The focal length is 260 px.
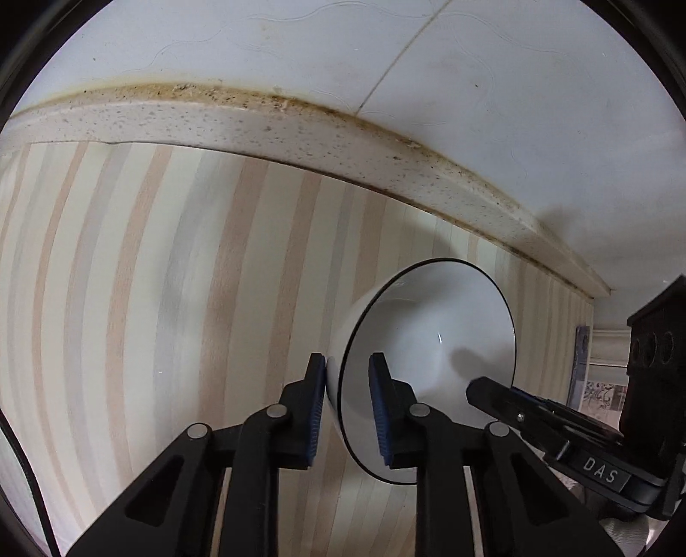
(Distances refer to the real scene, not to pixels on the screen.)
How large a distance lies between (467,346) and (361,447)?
0.08 metres

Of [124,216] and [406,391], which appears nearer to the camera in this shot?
[406,391]

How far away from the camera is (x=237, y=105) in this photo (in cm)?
10.9

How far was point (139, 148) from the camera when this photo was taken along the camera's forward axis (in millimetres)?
114

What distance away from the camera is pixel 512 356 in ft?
0.46

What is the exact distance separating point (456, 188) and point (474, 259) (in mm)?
70

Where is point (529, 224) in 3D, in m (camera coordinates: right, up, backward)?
(0.176, 0.063, -0.199)

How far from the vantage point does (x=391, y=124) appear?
0.13 m

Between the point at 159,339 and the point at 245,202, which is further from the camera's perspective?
the point at 245,202

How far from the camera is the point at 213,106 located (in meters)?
0.11

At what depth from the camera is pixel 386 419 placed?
7.6 cm

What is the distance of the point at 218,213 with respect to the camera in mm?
136

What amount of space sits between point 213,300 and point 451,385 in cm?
14.8

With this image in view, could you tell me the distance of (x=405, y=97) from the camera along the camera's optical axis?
109 mm

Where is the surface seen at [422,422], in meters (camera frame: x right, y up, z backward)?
(0.024, -0.040, -0.071)

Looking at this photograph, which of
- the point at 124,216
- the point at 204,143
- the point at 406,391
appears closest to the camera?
the point at 406,391

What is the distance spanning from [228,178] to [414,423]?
0.518 feet

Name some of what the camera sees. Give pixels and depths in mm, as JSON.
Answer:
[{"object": "single bowl", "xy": [433, 343], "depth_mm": 143}, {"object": "striped counter", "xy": [172, 300], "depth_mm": 124}, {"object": "white tiled wall", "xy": [515, 129], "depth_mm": 108}]
